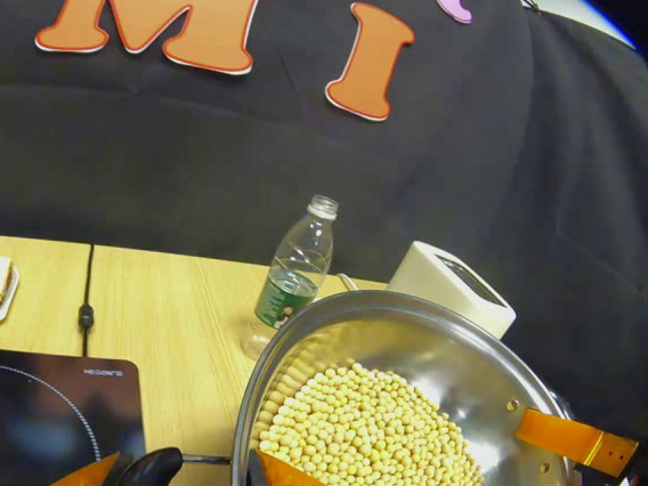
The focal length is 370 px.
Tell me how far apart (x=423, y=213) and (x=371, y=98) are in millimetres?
293

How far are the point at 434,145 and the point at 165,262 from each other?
1.963ft

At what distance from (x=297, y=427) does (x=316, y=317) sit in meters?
0.071

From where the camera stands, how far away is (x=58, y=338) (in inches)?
11.89

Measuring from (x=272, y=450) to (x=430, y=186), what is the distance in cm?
71.0

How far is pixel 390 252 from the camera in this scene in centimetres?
82.9

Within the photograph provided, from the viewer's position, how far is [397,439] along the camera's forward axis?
0.680 ft

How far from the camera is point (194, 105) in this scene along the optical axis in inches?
21.36

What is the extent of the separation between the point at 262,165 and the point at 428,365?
0.504 m

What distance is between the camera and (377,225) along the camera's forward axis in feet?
2.617

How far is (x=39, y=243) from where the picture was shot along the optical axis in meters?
0.469

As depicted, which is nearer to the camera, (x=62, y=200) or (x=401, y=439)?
(x=401, y=439)

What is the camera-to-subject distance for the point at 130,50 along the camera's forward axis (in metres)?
0.444

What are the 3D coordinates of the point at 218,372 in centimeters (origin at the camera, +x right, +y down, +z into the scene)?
(-11.0, 16.2, 36.5)

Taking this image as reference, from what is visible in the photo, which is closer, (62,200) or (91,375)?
(91,375)

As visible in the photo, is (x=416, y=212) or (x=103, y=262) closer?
(x=103, y=262)

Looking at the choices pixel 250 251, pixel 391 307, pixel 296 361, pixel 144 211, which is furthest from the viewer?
pixel 250 251

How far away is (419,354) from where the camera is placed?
0.267 m

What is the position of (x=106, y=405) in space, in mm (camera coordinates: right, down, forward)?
(-164, 148, 224)

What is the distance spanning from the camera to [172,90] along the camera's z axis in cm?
51.4

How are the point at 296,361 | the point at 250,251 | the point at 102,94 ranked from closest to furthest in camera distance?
1. the point at 296,361
2. the point at 102,94
3. the point at 250,251

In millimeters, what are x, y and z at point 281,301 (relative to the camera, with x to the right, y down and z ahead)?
(-46, 72, 391)

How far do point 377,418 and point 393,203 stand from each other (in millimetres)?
613
